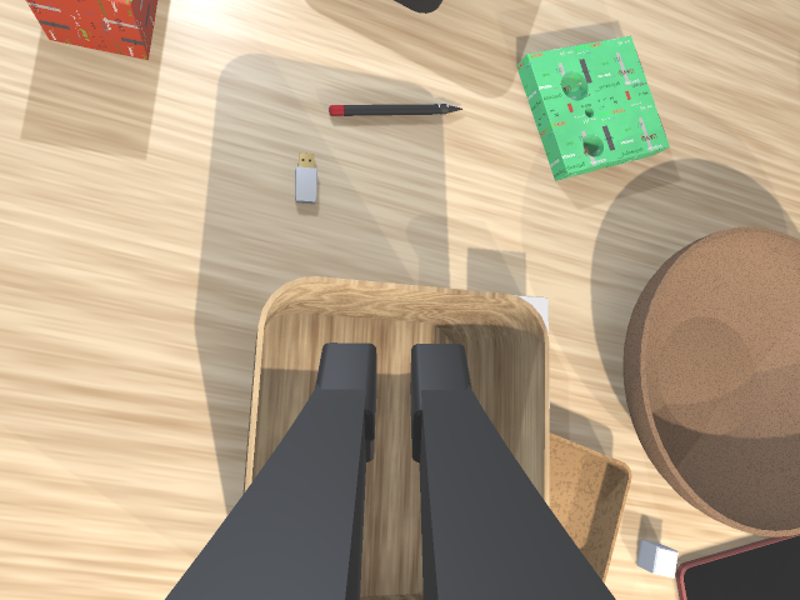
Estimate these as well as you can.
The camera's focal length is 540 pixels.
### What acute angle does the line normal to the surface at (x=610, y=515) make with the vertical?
90 deg

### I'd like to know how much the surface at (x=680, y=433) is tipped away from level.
20 deg

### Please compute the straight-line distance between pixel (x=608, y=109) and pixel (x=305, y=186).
0.28 m

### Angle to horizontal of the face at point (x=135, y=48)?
90 deg

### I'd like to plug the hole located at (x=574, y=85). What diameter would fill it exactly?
0.03 m

